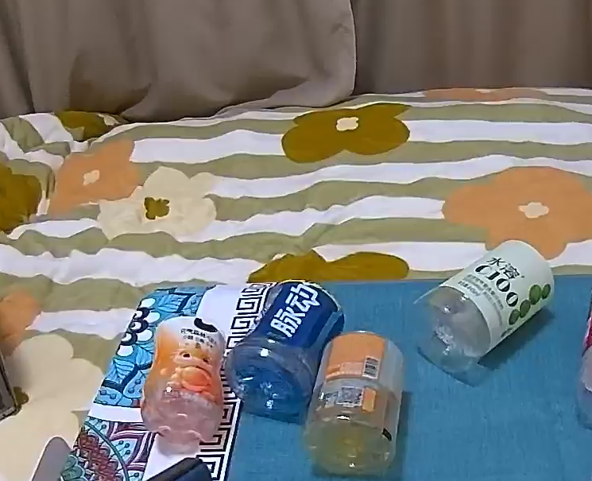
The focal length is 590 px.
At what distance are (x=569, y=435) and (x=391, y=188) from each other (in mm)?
700

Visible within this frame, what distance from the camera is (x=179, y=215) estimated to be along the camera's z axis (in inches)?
43.08

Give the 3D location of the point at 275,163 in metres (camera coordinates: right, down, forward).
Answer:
(-0.043, -0.152, 1.167)

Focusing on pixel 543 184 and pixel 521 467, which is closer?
pixel 521 467

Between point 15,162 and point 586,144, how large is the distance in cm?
128.8

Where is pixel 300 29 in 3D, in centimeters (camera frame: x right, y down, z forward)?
(-0.3, -50.9, 137.6)

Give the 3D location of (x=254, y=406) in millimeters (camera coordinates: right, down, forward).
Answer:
(-32, 118, 415)

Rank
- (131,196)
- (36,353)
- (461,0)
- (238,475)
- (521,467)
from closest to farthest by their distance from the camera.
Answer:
(521,467) < (238,475) < (36,353) < (131,196) < (461,0)

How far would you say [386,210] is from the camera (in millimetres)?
964

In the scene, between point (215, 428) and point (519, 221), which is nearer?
point (215, 428)

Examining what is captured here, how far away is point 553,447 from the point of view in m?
0.35

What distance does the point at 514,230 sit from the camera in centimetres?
87.6

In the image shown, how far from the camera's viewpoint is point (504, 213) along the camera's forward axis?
91.0cm

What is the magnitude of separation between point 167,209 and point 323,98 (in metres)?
0.47

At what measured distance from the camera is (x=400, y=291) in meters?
0.51

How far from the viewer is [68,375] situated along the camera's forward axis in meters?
0.77

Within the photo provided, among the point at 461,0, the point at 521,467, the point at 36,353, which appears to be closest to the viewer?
the point at 521,467

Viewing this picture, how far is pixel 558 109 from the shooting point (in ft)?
3.91

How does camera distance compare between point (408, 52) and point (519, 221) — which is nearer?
point (519, 221)

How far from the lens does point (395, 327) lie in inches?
18.64

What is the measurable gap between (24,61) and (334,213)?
3.603 feet

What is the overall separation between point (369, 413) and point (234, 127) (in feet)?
3.46

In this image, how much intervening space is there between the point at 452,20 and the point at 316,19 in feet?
1.20
